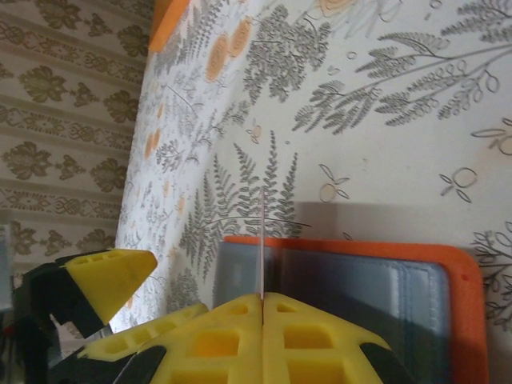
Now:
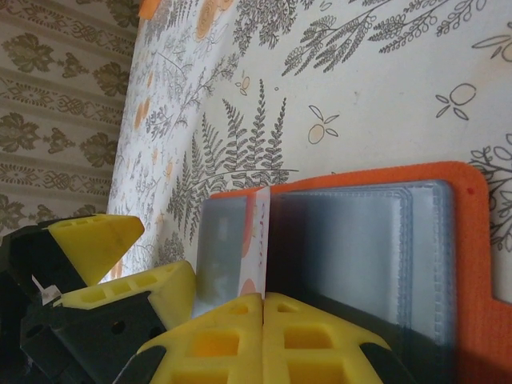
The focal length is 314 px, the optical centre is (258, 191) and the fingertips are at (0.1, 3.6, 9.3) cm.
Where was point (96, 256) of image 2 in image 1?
[111, 292]
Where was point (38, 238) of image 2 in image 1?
[55, 277]
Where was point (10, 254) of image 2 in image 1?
[33, 297]
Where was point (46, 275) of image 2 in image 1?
[63, 312]
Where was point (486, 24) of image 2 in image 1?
[484, 116]
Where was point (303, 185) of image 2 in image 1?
[315, 245]
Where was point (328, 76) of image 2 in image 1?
[337, 139]
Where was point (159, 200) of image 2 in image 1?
[171, 233]
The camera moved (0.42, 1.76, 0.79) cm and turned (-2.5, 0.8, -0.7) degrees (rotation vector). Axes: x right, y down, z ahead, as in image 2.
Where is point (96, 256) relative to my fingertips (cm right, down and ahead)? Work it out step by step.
Same point in image 1: (111, 292)
Lens distortion: small
Without the rotation = (111, 292) rotated by (2.5, -0.8, 0.7) degrees = (106, 276)
Disparity in y = 276 - 256 = 20 px
Pixels from centre = 276 - 191 = 85 px
Depth = (focal length * move down - pixels from centre * move ahead) / disparity = (314 * 1.76 - 85 * 0.79) / 20 = (552.64 - 67.15) / 20 = 485.49 / 20 = 24.3 cm
Right of the camera: about -12.7 cm
Down from the camera: about 5.1 cm
Offset = (right, down, depth) - fingertips = (-12.7, 5.1, 24.3) - (0.1, 3.6, 9.3) = (-12.8, 1.5, 15.0) cm
Between the fingers? no
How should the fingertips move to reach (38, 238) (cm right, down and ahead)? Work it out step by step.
Same point in image 1: (55, 277)
Lens distortion: small
Without the rotation = (55, 277) rotated by (2.5, -0.8, 0.7) degrees = (50, 261)
Disparity in y = 261 - 238 = 23 px
Pixels from centre = 261 - 191 = 70 px
Depth = (focal length * move down - pixels from centre * move ahead) / disparity = (314 * 1.76 - 70 * 0.79) / 23 = (552.64 - 55.3) / 23 = 497.34 / 23 = 21.6 cm
Right of the camera: about -15.4 cm
Down from the camera: about 3.3 cm
Offset = (right, down, depth) - fingertips = (-15.4, 3.3, 21.6) - (0.1, 3.6, 9.3) = (-15.5, -0.3, 12.3) cm
Between the fingers? no
